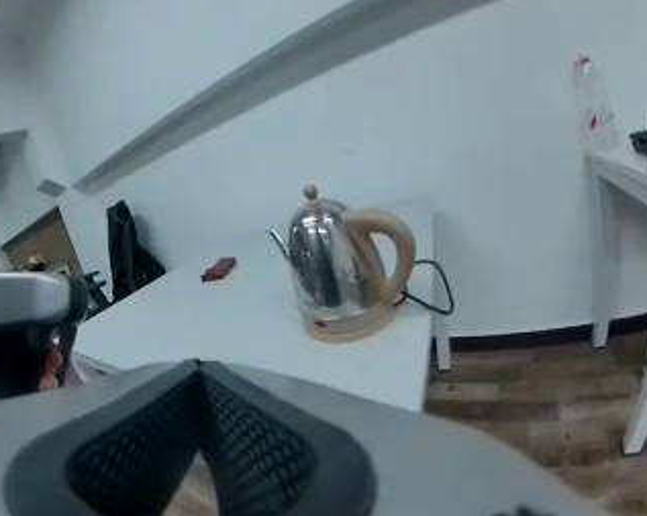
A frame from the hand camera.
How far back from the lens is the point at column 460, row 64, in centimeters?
I'd say 97.8 cm.
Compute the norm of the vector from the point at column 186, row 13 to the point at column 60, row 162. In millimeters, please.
They're about 1810 mm apart.
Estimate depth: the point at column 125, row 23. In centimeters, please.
The depth is 111.3 cm.
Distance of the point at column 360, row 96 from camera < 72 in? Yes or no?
yes
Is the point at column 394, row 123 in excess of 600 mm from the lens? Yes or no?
yes
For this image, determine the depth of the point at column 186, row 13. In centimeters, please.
101.8 cm, roughly.
